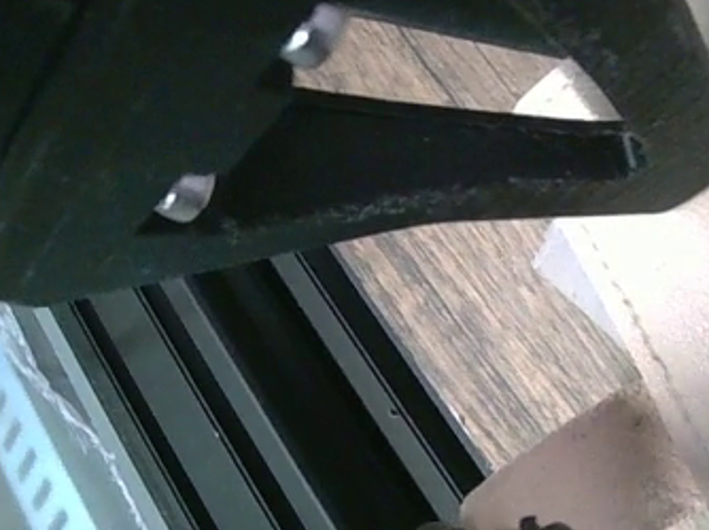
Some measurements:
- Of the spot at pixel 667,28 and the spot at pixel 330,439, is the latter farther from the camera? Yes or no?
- Yes.
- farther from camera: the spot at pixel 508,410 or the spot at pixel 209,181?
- The spot at pixel 508,410.
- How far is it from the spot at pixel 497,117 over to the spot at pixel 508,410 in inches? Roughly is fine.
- 3 inches.
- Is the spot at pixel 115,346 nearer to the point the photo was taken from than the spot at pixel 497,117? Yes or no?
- No.
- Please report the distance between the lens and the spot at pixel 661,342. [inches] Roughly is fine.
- 4 inches.
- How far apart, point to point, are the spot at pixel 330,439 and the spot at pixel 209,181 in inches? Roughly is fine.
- 5 inches.
